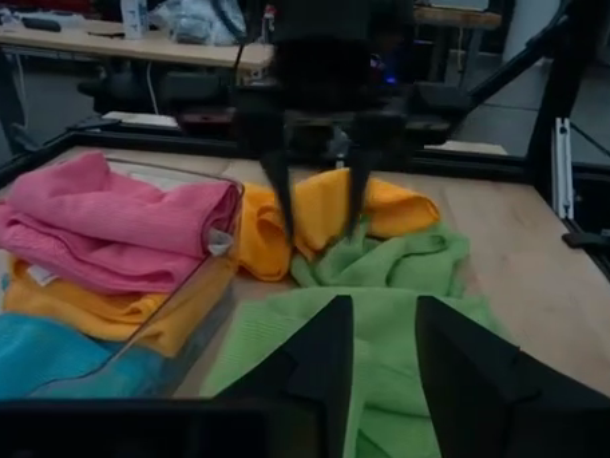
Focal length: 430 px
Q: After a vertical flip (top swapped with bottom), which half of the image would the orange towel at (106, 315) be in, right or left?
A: left
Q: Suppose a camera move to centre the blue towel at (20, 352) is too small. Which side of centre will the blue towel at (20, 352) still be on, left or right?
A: left
